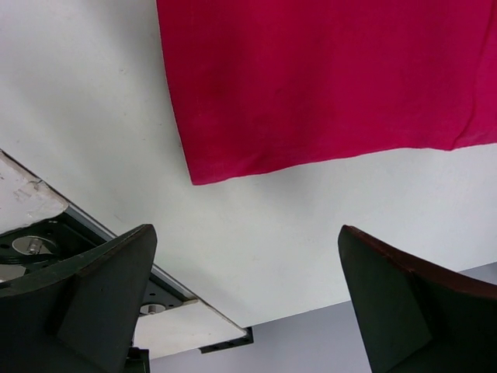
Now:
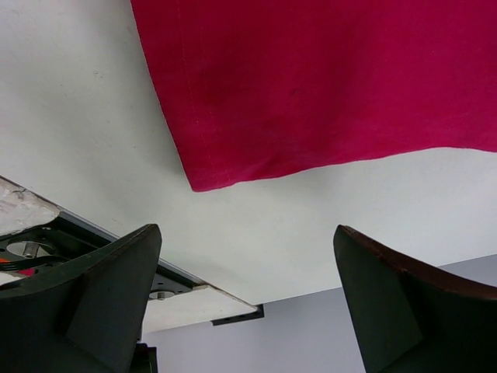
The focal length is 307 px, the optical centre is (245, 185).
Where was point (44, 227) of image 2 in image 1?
[51, 220]
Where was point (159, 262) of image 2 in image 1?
[152, 269]
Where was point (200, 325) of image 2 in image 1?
[188, 353]
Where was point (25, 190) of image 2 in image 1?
[40, 181]
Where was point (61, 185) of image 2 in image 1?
[74, 176]
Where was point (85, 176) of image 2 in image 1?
[97, 168]
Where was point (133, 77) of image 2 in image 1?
[151, 74]
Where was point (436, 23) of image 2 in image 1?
[383, 38]
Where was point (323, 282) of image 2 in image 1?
[311, 299]
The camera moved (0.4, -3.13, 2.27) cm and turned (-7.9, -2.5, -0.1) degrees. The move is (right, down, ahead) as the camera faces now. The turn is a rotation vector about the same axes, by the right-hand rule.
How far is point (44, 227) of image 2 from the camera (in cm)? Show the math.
Match in image 1: (51, 220)
Lens distortion: small
With the camera's turn undone = (51, 220) rotated by (7.9, 2.5, 0.1) degrees = (70, 177)
Shift in y = 177 - 227 = -50 px
Pixels from centre = 177 - 185 = -8 px
Depth = (focal length * move down - pixels from centre * move ahead) / shift = (307 * (-3.13) - (-8) * 2.27) / (-50) = (-960.91 - (-18.16)) / (-50) = -942.75 / (-50) = 18.9 cm
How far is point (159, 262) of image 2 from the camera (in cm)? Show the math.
Match in image 1: (152, 269)
Lens distortion: small
With the camera's turn undone = (152, 269) rotated by (7.9, 2.5, 0.1) degrees = (169, 224)
Shift in y = 224 - 262 = -38 px
Pixels from centre = 224 - 185 = 39 px
Depth = (focal length * move down - pixels from centre * move ahead) / shift = (307 * (-3.13) - 39 * 2.27) / (-38) = (-960.91 - 88.53) / (-38) = -1049.44 / (-38) = 27.6 cm
